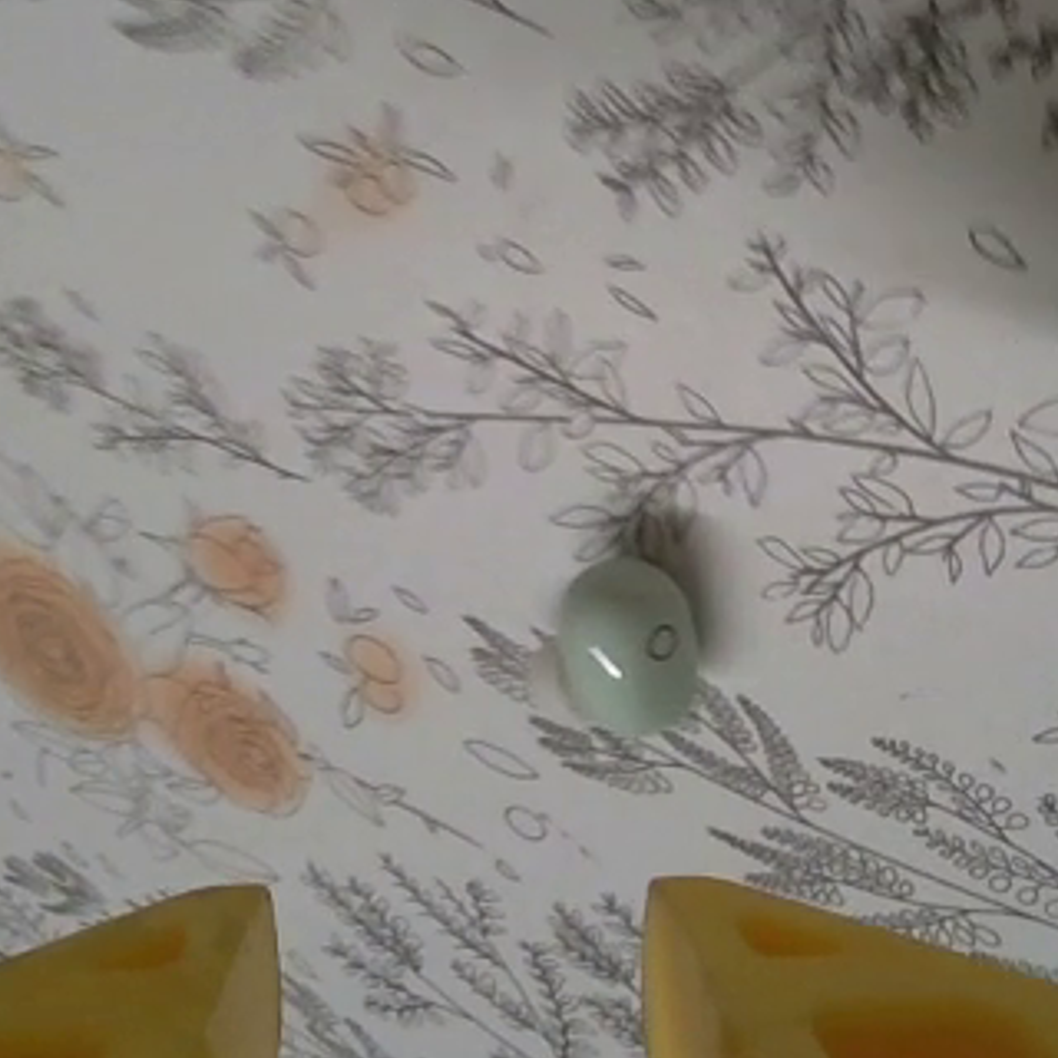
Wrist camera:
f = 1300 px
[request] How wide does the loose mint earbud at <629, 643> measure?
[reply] 1.6 cm
